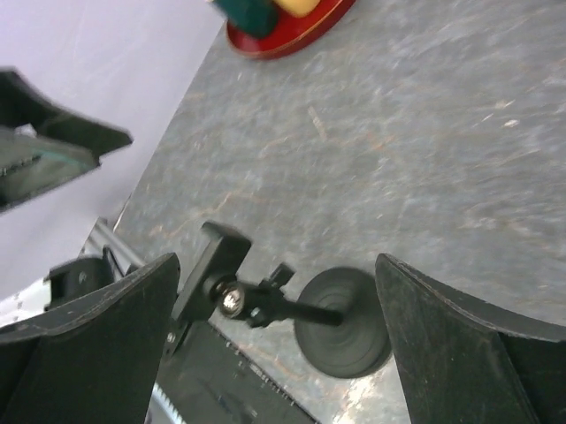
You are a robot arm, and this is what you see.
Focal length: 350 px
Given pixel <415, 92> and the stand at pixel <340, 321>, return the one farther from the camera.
The more distant is pixel <415, 92>.
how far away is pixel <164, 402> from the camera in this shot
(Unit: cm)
The depth is 46.8 cm.
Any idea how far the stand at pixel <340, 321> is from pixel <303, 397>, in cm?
Close to 9.4 cm.
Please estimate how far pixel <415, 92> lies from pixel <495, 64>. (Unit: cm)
My estimate is 8.3 cm.
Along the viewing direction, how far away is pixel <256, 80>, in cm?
Maybe 59.4 cm.
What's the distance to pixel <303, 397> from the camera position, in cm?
About 36.3 cm from the camera.
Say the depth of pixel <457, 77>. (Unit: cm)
I'd say 38.2 cm.
